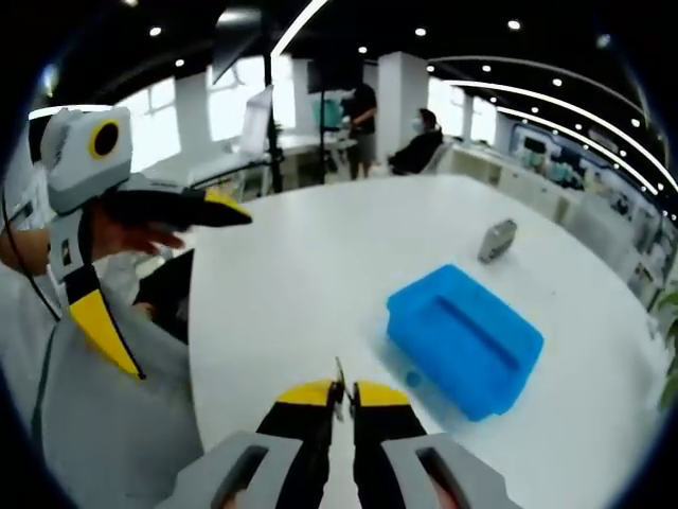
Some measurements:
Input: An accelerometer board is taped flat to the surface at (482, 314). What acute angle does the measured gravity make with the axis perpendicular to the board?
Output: around 81 deg
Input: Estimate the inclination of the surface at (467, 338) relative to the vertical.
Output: around 87 deg
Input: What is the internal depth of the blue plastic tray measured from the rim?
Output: around 50 millimetres
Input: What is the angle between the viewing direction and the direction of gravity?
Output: around 56 deg
